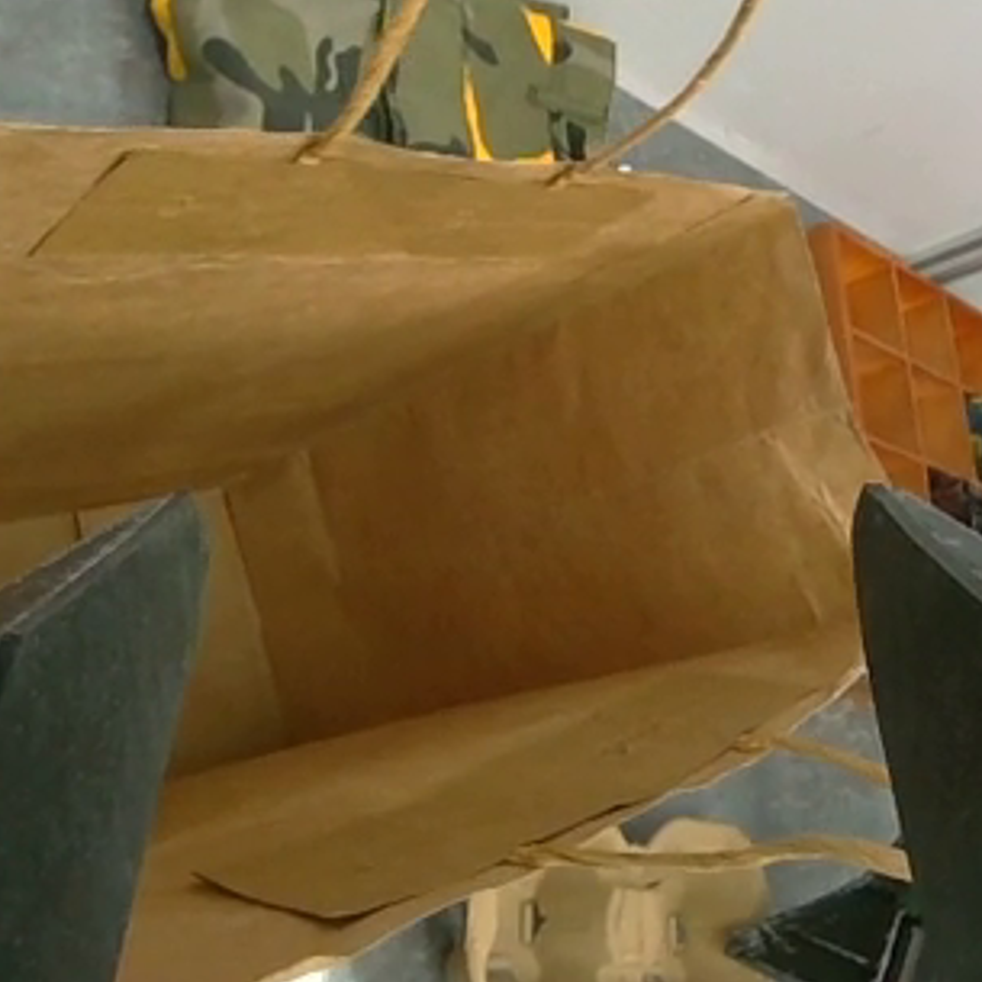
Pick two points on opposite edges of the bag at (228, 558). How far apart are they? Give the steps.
Physical size ≈ 14.0 cm
Opposite edges: (38, 130), (393, 928)
Size in the image = √((393 - 38)² + (928 - 130)²) = 873 px
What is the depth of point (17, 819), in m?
0.095
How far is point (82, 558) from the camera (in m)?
0.119
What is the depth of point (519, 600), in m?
0.440
